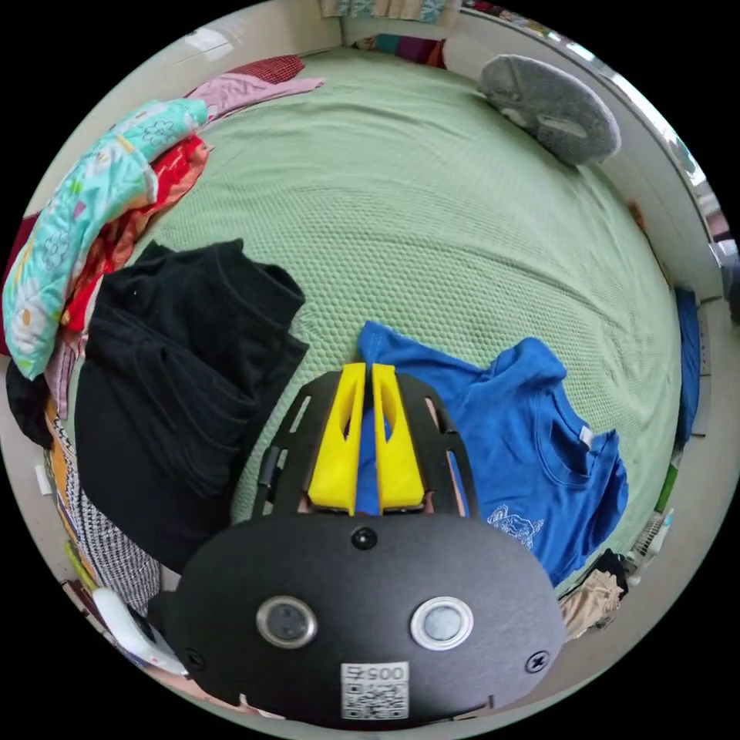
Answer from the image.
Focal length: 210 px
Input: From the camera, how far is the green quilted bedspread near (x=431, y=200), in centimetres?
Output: 18.7 cm
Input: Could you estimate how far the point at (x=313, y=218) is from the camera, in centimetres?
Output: 17.9 cm
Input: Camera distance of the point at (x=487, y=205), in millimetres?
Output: 193 mm
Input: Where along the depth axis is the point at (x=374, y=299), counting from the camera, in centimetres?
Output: 17.7 cm
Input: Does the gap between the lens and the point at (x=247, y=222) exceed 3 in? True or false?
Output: True
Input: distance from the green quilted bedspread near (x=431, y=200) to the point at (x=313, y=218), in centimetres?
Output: 13.0 cm
